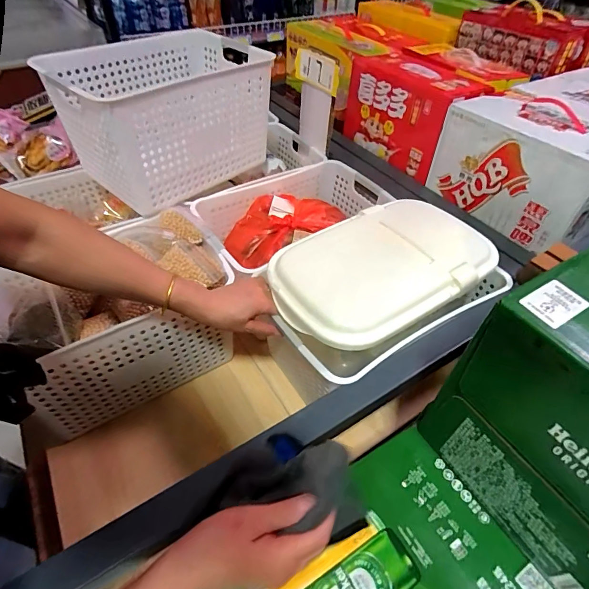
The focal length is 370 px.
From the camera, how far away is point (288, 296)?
498 mm

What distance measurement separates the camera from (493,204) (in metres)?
0.670

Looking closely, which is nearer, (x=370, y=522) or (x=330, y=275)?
(x=370, y=522)

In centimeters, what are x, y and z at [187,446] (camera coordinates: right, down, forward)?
(-17.6, 25.1, 61.9)

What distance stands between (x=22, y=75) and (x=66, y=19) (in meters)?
0.814

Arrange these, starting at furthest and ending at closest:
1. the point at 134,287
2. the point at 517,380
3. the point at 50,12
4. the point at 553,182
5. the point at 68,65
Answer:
the point at 50,12, the point at 68,65, the point at 553,182, the point at 134,287, the point at 517,380

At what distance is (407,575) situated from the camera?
0.355 metres

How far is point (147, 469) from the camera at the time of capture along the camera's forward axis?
0.591 metres

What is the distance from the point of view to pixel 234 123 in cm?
70.2

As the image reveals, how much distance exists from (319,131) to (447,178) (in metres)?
0.314

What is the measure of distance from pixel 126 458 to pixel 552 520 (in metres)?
0.568

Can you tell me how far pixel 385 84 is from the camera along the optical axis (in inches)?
30.59

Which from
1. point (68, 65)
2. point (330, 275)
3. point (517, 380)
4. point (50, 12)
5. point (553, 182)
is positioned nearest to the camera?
point (517, 380)

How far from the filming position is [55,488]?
562mm

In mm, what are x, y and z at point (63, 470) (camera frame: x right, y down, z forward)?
(-358, 272, 580)

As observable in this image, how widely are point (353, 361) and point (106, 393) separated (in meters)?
0.383

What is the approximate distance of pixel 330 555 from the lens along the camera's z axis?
36.1 centimetres

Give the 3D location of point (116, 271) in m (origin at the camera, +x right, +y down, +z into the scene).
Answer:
(-0.198, -0.025, 0.417)

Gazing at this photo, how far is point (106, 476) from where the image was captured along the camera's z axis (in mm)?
579

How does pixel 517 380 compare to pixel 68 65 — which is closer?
pixel 517 380

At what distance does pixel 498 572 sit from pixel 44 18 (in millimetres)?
2695

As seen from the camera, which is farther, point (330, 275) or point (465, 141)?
point (465, 141)

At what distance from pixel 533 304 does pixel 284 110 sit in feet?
3.066
